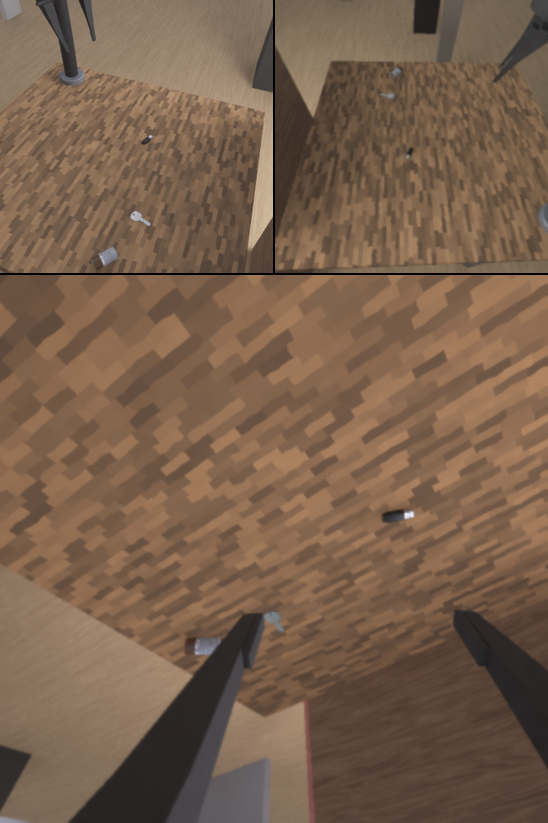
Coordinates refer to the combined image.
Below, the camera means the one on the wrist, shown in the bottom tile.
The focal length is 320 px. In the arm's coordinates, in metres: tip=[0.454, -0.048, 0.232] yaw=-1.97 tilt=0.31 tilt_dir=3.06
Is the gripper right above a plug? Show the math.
Plug: pixel (396, 515)
Spot straight below the gripper: (309, 409)
Error right in the picture ≈ 0.102 m
Error up in the picture ≈ -0.129 m
Picture right, in the arm's axes = (cos(yaw), sin(yaw)) = (cos(-1.97), sin(-1.97)) = (-0.389, -0.921)
Picture up, in the arm's axes = (-sin(yaw), cos(yaw)) = (0.921, -0.389)
Move = error right × picture right + error up × picture up = 0.102 × (-0.389, -0.921) + (-0.129) × (0.921, -0.389) = (-0.158, -0.044) m
Goal = tip + move = (0.454, -0.048) + (-0.158, -0.044) = (0.296, -0.092) m
Length of the move = √((-0.158)² + (-0.044)²) = 0.164 m
Lined up (within 0.02 m)? 0.164 ≥ 0.02, so no
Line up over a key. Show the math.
Key: pixel (274, 618)
Spot straight below the gripper: (309, 409)
Error right in the picture ≈ -0.071 m
Error up in the picture ≈ -0.311 m
Picture right, in the arm's axes = (cos(yaw), sin(yaw)) = (cos(-1.97), sin(-1.97)) = (-0.389, -0.921)
Picture up, in the arm's axes = (-sin(yaw), cos(yaw)) = (0.921, -0.389)
Move = error right × picture right + error up × picture up = -0.071 × (-0.389, -0.921) + (-0.311) × (0.921, -0.389) = (-0.259, 0.186) m
Goal = tip + move = (0.454, -0.048) + (-0.259, 0.186) = (0.195, 0.138) m
Length of the move = √((-0.259)² + 0.186²) = 0.319 m
Already lined up (within 0.02 m)? 0.319 ≥ 0.02, so no
